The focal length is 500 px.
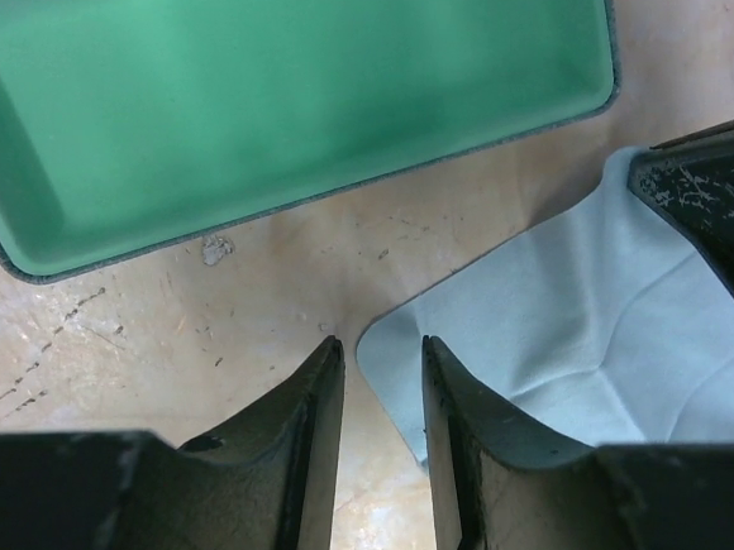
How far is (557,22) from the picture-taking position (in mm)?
134

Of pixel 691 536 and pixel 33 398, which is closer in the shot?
pixel 691 536

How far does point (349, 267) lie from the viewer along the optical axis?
147mm

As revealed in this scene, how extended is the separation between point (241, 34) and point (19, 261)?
0.253 feet

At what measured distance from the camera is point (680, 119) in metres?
0.150

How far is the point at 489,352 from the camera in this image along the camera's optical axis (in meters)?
0.161

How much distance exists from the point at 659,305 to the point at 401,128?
10.8 centimetres

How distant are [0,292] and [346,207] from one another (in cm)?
9.6

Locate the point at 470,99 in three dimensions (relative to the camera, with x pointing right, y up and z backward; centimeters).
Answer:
(2.9, 4.9, -13.8)

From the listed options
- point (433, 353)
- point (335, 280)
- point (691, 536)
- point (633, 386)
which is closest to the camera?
point (691, 536)

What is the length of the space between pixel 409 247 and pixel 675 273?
94 millimetres

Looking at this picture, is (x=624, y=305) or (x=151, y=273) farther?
(x=624, y=305)

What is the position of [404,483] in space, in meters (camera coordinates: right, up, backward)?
(0.013, -0.072, -0.169)

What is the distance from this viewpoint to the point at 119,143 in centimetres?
12.9

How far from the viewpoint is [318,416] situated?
0.092 m

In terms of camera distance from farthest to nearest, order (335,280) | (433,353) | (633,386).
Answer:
(633,386)
(335,280)
(433,353)

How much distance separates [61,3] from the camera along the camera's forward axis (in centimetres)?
12.0

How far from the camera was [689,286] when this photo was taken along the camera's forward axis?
16.6 centimetres

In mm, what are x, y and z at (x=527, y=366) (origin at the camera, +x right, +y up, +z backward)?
(54, -31, -164)

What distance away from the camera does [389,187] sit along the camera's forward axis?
0.470 feet

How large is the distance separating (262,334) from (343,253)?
34 mm

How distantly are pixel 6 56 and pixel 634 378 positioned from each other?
0.209 meters

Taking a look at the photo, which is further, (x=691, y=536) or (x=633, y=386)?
(x=633, y=386)
